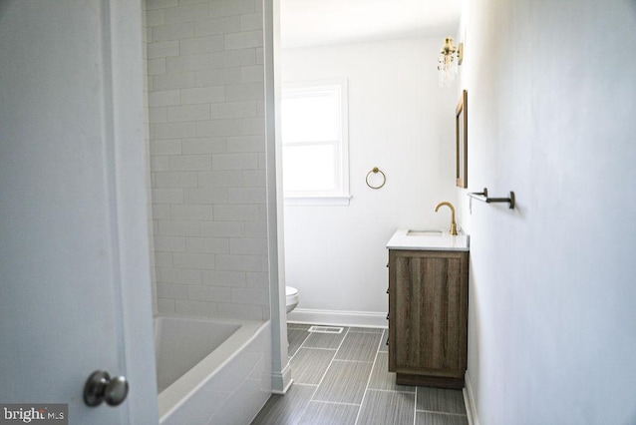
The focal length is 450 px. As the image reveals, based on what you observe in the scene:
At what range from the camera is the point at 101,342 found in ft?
2.90

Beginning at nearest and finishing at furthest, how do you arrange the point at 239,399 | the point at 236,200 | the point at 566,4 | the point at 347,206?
the point at 566,4 → the point at 239,399 → the point at 236,200 → the point at 347,206

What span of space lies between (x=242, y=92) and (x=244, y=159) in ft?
1.31

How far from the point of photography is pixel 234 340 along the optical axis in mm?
2458

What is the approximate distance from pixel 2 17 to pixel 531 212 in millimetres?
1132

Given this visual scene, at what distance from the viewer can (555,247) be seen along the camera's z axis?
90cm

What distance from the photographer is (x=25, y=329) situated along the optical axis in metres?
0.74

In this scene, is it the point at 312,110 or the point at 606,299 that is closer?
the point at 606,299

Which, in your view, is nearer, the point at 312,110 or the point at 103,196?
the point at 103,196

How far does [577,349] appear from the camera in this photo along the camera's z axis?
0.76 m

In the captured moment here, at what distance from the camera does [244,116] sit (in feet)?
8.86

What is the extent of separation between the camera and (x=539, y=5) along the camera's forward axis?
102 centimetres

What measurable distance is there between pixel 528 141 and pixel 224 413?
1.83m

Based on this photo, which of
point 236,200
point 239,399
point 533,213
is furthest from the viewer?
point 236,200

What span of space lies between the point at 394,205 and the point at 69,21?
11.0 feet

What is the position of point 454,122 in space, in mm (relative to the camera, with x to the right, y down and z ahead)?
(1147, -761, 3784)

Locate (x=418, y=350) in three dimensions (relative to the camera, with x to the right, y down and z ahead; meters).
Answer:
(0.63, 0.87, 2.82)

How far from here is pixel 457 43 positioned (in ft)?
12.0

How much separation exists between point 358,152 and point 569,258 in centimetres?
326

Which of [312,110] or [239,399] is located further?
[312,110]

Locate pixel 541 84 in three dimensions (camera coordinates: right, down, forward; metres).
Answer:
(0.50, -0.29, 1.01)

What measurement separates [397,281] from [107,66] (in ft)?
7.38

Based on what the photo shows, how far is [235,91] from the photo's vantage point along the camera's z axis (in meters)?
2.70
